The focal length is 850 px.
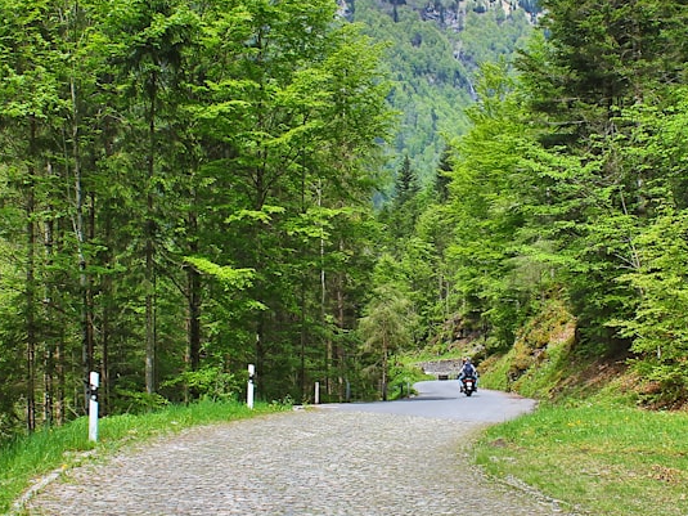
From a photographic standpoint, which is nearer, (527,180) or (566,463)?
(566,463)

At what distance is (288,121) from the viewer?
27033 millimetres

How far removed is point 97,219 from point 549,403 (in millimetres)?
14781

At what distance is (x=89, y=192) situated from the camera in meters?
23.0

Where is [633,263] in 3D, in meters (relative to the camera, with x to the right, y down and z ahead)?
(7.66, 0.14, 22.01)

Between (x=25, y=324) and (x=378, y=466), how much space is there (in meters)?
12.8

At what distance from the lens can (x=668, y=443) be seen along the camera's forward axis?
13379mm

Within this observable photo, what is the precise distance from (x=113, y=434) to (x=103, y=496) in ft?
17.3

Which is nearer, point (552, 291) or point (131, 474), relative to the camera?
point (131, 474)

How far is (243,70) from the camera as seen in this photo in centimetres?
2570

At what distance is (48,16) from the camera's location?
2260 cm

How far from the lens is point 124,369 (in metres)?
28.2

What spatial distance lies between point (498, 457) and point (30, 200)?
16.4 metres

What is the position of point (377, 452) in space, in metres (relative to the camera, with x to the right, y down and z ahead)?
(0.57, 3.21, 14.14)

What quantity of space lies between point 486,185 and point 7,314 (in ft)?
69.0

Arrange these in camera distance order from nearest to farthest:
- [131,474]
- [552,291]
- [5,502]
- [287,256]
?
1. [5,502]
2. [131,474]
3. [287,256]
4. [552,291]

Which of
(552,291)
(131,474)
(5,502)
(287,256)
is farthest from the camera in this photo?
(552,291)

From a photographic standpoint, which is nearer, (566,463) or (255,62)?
(566,463)

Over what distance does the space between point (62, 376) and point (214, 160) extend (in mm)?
7378

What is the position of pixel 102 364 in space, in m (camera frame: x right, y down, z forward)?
(-7.06, 3.14, 25.88)

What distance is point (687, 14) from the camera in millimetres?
24953

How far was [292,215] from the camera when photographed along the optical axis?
27756mm

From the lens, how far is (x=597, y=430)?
15.4m
